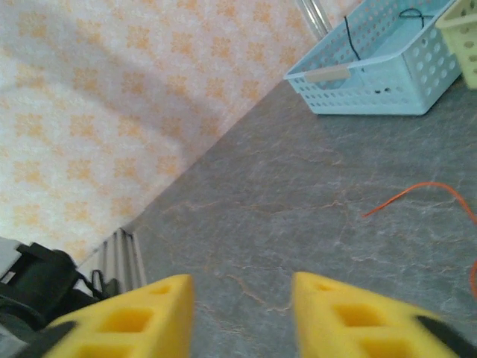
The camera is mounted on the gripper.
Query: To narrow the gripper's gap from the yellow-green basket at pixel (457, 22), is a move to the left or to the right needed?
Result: right
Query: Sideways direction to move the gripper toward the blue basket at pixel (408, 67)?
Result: right
